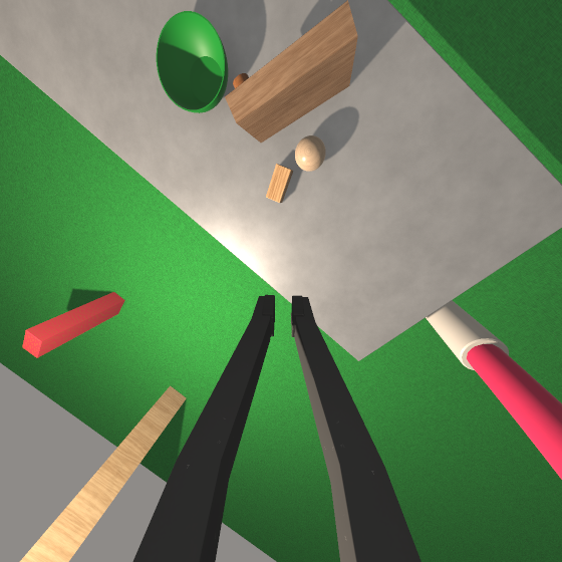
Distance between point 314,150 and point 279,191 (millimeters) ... 98 mm
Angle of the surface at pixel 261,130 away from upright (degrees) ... 0°
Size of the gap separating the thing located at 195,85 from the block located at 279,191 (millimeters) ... 144 mm
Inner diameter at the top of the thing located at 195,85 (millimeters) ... 125 mm
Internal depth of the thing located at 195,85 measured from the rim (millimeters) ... 52 mm
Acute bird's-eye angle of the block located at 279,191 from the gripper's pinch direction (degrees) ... 70°
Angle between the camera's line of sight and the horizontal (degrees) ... 65°
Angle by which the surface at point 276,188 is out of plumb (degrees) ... 90°
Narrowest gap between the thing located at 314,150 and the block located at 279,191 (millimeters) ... 15 mm
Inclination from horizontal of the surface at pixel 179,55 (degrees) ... 54°
